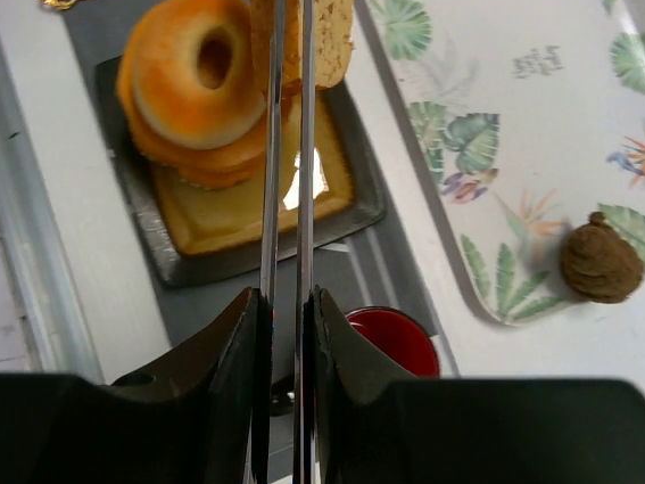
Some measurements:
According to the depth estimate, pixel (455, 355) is 394mm from the camera.
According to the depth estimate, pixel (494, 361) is 402mm from the camera.
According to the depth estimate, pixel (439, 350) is 379mm from the camera.
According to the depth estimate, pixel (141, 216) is 343mm from the camera.
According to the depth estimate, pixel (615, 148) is 457mm from the camera.
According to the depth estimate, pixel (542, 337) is 415mm from the camera.
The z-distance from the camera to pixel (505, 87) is 443mm.
